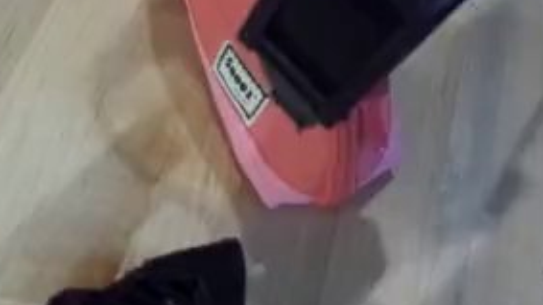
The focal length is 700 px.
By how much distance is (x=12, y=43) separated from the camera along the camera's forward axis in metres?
0.37

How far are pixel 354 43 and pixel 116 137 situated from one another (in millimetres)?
193

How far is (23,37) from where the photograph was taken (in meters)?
0.38

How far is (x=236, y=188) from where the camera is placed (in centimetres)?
34.1

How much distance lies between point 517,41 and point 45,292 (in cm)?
29.3

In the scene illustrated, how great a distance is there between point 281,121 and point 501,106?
14.3 centimetres

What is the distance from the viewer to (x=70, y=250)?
31.5 centimetres

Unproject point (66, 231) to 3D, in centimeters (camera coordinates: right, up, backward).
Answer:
(-9.5, -3.7, -31.9)

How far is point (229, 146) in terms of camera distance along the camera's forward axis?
35.3cm

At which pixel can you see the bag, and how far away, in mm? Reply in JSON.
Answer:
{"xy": [298, 167], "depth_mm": 311}

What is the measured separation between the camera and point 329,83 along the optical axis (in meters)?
0.20

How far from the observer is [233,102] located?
332 mm

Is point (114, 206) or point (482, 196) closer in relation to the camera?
point (114, 206)

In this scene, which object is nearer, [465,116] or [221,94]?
[221,94]

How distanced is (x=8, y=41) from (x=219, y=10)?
0.405ft

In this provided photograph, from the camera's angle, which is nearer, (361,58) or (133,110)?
(361,58)

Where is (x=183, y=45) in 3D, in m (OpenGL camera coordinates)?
(-0.048, 0.058, -0.383)

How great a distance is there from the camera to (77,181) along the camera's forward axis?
1.094ft
